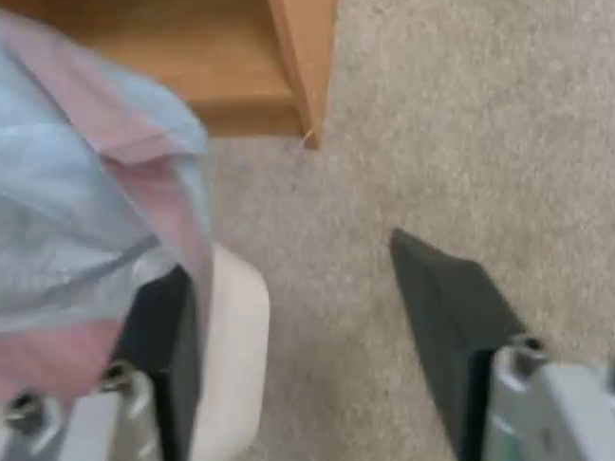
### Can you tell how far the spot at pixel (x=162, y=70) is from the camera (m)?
About 0.551 meters.

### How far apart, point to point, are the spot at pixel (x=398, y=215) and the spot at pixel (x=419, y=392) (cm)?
13.6 centimeters or so.

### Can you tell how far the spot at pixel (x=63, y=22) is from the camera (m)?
About 0.634 meters.

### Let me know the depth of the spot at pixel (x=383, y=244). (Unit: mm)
About 467 millimeters from the camera.

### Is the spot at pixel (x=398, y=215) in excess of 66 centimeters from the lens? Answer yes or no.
No.

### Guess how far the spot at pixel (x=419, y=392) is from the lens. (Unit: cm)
40.4 centimeters, roughly.

